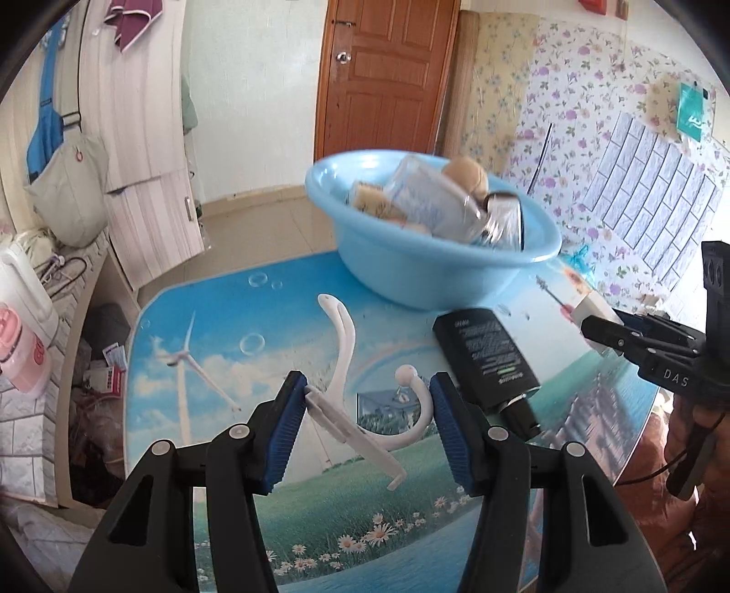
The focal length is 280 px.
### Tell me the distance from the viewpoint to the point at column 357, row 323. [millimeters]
It's roughly 233 millimeters from the lens.

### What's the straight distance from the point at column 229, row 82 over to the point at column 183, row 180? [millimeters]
Approximately 701 millimeters.

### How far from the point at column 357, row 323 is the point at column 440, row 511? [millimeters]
Roughly 158 millimeters in a straight line.

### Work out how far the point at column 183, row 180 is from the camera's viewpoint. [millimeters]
721 millimeters from the camera.

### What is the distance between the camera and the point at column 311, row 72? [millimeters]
I'd say 1075 millimeters.

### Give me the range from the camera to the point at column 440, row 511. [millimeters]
Roughly 130 millimeters from the viewpoint.

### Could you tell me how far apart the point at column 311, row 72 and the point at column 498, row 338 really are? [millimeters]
It comes to 1574 millimeters.

